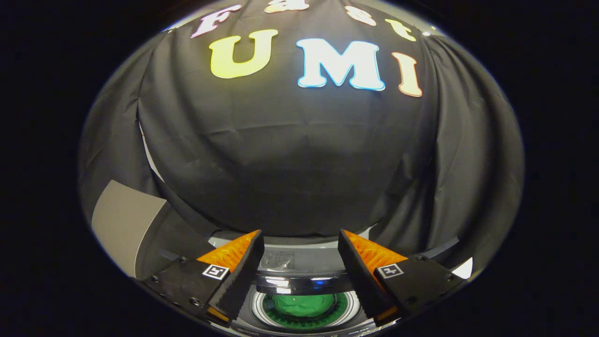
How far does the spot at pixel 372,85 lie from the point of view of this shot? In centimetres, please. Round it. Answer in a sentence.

The camera sees the spot at pixel 372,85 at a depth of 49 centimetres.

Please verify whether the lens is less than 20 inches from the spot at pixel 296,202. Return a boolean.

false

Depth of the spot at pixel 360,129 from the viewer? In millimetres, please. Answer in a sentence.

Seen from the camera, the spot at pixel 360,129 lies at a depth of 614 millimetres.

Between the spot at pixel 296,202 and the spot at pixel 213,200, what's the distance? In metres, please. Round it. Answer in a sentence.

The distance separating the spot at pixel 296,202 and the spot at pixel 213,200 is roughly 0.50 metres.

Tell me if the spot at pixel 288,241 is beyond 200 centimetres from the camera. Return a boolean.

false

